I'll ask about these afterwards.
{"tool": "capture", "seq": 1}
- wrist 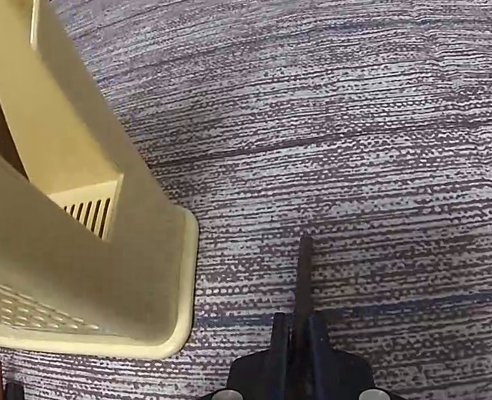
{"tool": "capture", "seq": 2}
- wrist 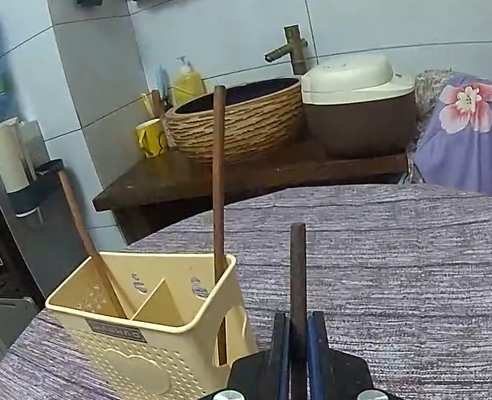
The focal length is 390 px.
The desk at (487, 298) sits 333 mm from the camera.
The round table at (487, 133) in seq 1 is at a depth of 142 mm.
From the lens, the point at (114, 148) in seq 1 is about 109 mm away.
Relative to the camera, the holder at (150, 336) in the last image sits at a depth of 216 mm.
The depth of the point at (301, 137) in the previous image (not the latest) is 169 mm.
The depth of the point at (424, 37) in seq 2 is 1025 mm.
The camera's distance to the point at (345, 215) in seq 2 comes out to 571 mm.
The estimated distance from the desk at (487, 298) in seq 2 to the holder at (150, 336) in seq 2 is 324 mm.
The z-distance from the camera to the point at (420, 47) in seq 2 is 1042 mm.
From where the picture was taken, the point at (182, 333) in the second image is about 203 mm away.
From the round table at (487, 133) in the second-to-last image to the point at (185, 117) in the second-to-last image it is 146 mm.
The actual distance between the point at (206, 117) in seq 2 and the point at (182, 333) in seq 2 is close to 702 mm.
